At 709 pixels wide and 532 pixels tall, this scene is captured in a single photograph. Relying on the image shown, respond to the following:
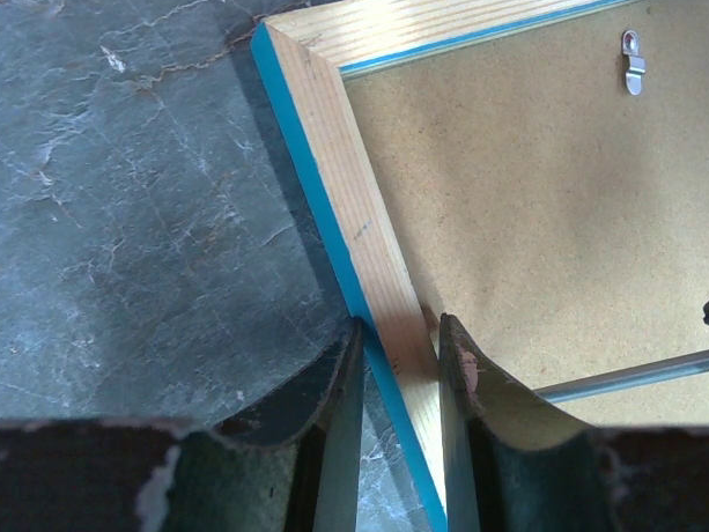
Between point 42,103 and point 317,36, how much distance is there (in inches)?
2.61

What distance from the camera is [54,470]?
0.034m

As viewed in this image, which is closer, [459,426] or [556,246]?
[459,426]

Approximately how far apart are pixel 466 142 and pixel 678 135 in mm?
95

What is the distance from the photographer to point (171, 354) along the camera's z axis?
5.42 inches

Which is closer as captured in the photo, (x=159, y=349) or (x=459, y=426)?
(x=459, y=426)

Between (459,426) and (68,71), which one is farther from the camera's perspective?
(68,71)

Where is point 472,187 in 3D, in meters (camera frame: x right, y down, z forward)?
(0.037, -0.024, 0.152)

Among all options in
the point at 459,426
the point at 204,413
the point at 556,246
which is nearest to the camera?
the point at 459,426

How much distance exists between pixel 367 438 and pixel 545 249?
8.5cm

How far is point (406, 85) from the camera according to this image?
143 mm

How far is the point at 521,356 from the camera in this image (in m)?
0.163

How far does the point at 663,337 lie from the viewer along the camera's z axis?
0.599 feet

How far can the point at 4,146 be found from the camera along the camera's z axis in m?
0.123

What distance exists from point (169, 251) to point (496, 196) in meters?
0.097

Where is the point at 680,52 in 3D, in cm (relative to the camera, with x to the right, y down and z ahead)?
(12.5, -8.2, 17.8)

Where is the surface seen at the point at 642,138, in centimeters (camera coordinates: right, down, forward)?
(10.7, -4.7, 17.4)

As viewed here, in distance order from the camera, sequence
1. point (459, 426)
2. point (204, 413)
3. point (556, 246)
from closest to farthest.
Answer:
point (459, 426) → point (204, 413) → point (556, 246)

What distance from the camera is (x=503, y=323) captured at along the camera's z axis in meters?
0.160

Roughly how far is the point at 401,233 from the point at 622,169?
0.091 meters

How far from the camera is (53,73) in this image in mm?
125

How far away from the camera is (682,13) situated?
177 millimetres
